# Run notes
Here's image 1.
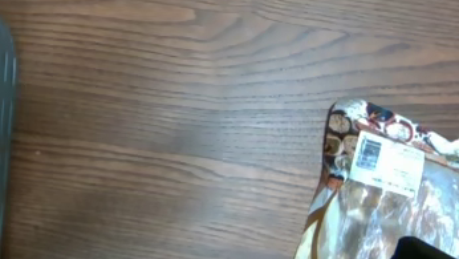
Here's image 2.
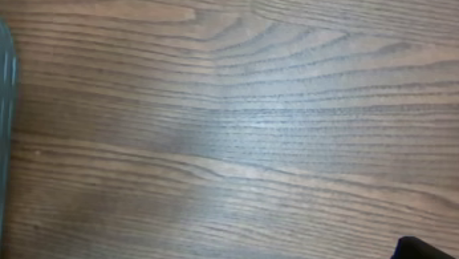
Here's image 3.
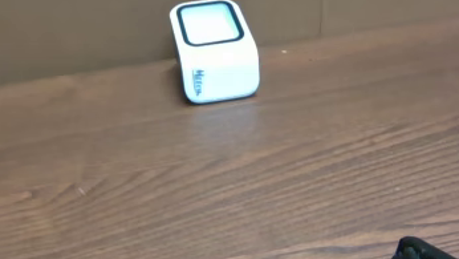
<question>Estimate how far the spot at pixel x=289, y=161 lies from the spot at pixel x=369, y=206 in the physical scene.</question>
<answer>Approximately 8.1 cm.</answer>
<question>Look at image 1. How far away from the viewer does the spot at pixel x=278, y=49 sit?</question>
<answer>36.9 cm.</answer>
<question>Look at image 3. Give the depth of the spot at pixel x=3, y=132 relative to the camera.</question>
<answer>That's 46.6 cm.</answer>
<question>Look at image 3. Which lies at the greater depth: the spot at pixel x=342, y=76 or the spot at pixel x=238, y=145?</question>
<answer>The spot at pixel x=342, y=76 is further away.</answer>
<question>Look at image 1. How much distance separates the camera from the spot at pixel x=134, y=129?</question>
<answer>Roughly 35.2 cm from the viewpoint.</answer>
